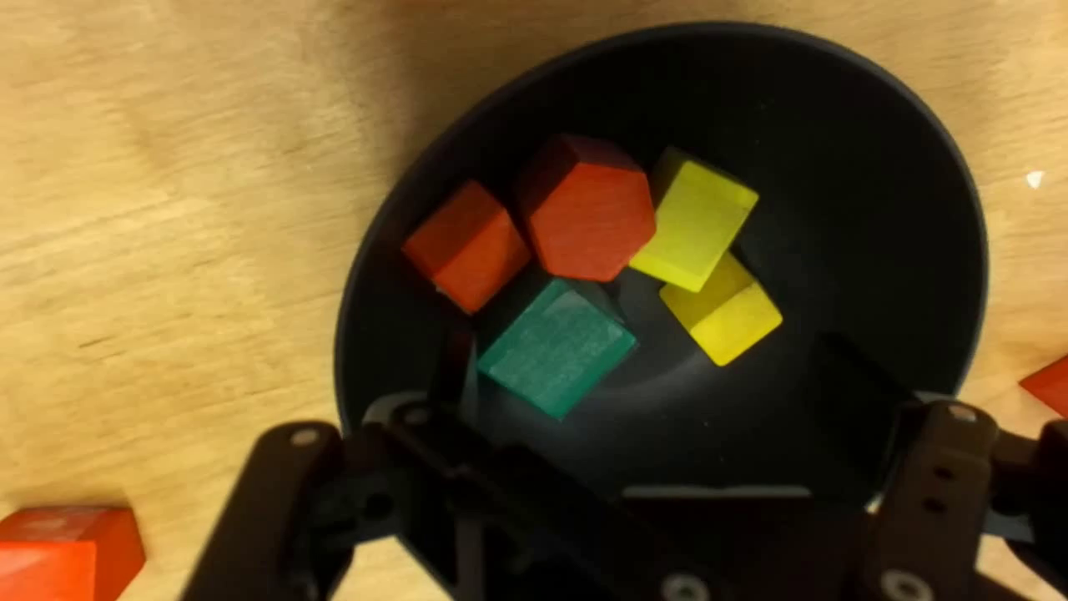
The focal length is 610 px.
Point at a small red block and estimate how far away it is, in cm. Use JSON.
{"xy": [467, 247], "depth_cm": 16.8}
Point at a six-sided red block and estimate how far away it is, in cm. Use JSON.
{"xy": [591, 219], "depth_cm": 17.1}
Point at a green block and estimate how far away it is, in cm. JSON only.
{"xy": [558, 350], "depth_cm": 19.2}
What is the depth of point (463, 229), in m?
0.169
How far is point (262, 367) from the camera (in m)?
0.216
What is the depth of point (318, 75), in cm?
17.8
